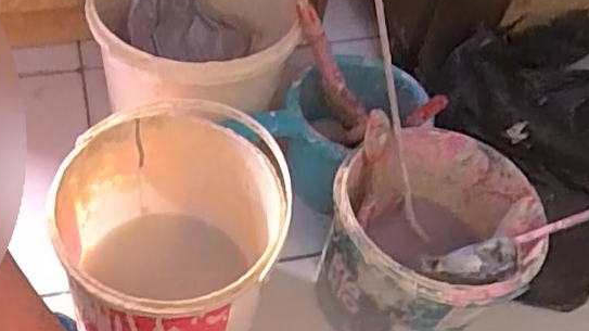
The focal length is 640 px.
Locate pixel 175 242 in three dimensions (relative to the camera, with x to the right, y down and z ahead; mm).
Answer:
(-120, 77, 624)

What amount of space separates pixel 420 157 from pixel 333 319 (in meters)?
0.168

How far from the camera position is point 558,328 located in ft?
2.169

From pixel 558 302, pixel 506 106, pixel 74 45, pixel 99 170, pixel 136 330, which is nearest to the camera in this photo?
pixel 136 330

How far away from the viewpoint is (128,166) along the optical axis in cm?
54.5

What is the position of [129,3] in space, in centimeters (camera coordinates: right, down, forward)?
(-15.1, -14.9, 56.7)

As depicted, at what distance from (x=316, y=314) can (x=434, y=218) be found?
5.83 inches

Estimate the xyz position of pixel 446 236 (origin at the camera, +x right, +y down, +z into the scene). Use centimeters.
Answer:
(14.2, 6.8, 65.0)

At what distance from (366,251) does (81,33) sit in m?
0.461

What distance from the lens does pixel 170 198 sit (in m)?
0.596

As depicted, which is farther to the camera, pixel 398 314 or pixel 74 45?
pixel 74 45

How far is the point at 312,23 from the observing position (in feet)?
1.917

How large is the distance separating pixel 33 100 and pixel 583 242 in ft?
1.974

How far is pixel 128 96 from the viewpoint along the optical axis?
563 millimetres

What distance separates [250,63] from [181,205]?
157 mm

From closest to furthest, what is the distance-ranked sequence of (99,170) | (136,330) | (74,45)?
1. (136,330)
2. (99,170)
3. (74,45)

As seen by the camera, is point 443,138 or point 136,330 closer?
point 136,330

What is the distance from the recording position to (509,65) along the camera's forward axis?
58.2 centimetres

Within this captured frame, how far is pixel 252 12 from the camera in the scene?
688mm

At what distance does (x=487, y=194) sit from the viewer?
0.612 meters

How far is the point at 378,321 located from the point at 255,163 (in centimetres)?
17.7

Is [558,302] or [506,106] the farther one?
[558,302]

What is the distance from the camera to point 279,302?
0.616 metres
